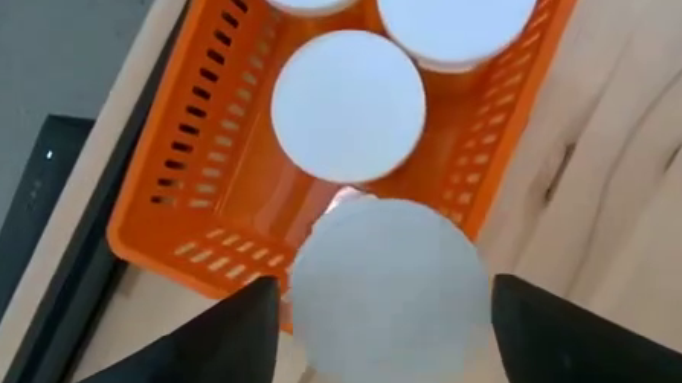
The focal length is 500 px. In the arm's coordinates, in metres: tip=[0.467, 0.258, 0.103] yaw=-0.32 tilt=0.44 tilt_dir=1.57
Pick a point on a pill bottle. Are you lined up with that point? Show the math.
Pill bottle: pixel (388, 295)
Spot straight below the gripper: (391, 298)
Offset right in the image ≈ 0.000 m
Offset up in the image ≈ 0.002 m
Image right, in the arm's axes = (cos(yaw), sin(yaw)) = (cos(-0.32), sin(-0.32)) = (0.949, -0.315)
Image up, in the arm's axes = (-sin(yaw), cos(yaw)) = (0.315, 0.949)
Move = offset right × image right + offset up × image up = 0.000 × (0.949, -0.315) + 0.002 × (0.315, 0.949) = (0.001, 0.002) m
Goal = tip + move = (0.467, 0.258) + (0.001, 0.002) = (0.468, 0.260) m
Distance to move = √(0.001² + 0.002²) = 0.002 m
Lined up (within 0.02 m)? 0.002 < 0.02, so yes
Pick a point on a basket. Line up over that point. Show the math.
Basket: pixel (171, 174)
Spot straight below the gripper: (391, 298)
Offset right in the image ≈ -0.080 m
Offset up in the image ≈ 0.037 m
Image right, in the arm's axes = (cos(yaw), sin(yaw)) = (cos(-0.32), sin(-0.32)) = (0.949, -0.315)
Image up, in the arm's axes = (-sin(yaw), cos(yaw)) = (0.315, 0.949)
Move = offset right × image right + offset up × image up = -0.080 × (0.949, -0.315) + 0.037 × (0.315, 0.949) = (-0.064, 0.060) m
Goal = tip + move = (0.467, 0.258) + (-0.064, 0.060) = (0.403, 0.318) m
Distance to move = √((-0.064)² + 0.060²) = 0.088 m
Lined up to begin with (within 0.02 m)? 0.088 ≥ 0.02, so no
